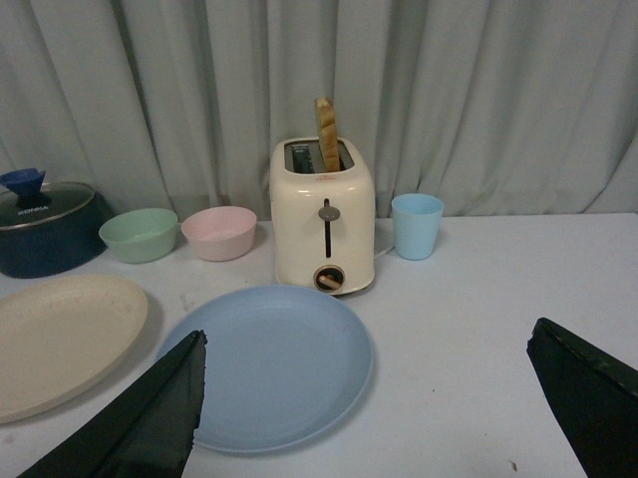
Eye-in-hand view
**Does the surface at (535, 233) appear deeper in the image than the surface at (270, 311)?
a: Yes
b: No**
a

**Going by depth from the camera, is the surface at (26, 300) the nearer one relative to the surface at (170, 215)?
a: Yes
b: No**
a

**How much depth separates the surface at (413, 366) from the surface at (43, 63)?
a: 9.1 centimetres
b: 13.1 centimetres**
b

